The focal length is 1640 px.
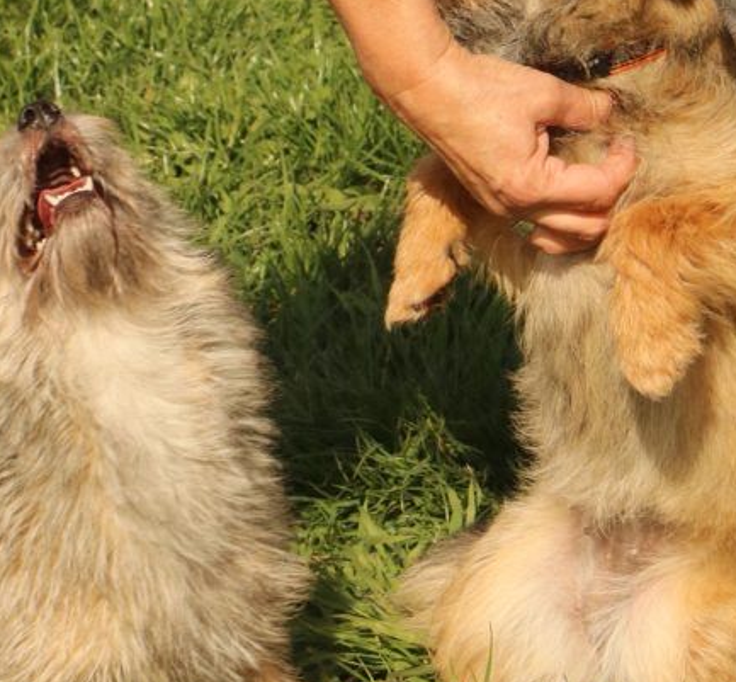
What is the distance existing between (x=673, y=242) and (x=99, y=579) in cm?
116

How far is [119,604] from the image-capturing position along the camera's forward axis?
2.81m

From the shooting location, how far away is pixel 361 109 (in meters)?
4.37

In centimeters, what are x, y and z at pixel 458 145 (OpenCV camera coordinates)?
(16, -34, 288)

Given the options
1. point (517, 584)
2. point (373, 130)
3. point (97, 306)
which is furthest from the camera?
point (373, 130)

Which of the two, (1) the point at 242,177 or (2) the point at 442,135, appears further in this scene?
(1) the point at 242,177

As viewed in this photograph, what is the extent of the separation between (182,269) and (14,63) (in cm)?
203

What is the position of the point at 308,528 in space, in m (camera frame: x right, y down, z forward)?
(-0.13, 0.42, 3.69)

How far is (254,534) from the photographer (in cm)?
294

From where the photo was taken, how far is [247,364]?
289 cm

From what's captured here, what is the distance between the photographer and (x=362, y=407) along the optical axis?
381 cm

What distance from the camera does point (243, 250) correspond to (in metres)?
4.23

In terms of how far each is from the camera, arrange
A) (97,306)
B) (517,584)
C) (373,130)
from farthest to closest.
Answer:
1. (373,130)
2. (517,584)
3. (97,306)

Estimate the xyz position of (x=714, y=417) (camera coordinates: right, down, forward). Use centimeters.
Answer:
(65, 14, 308)

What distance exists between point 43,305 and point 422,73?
0.75 meters

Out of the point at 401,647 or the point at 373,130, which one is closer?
the point at 401,647

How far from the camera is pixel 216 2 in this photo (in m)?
4.87

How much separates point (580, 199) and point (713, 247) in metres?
0.25

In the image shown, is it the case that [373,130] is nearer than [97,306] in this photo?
No

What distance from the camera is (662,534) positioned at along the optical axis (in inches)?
131

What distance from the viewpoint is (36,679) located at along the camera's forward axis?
279 cm

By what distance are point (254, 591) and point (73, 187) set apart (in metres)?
0.79

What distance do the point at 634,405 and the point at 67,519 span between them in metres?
1.12
